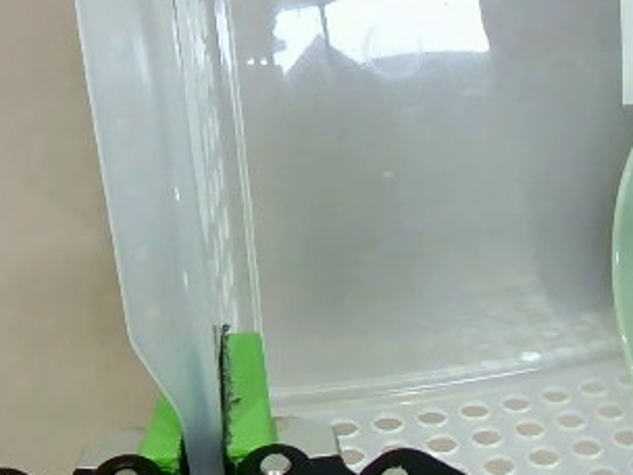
does pixel <44, 40> exceed 12 cm in distance from the camera
Answer: yes
What's the camera's distance to pixel <71, 361>?
Answer: 21.9 cm
For this photo, is pixel <128, 186> or pixel <554, 442> closer to the camera?
Answer: pixel <128, 186>
Pixel <515, 213> is how far from the camera?
Answer: 20.8 cm
Depth to pixel <240, 121>, please.
Answer: 19.3 cm
Estimate how far from the lens pixel <44, 278> is.
Answer: 20.9 cm
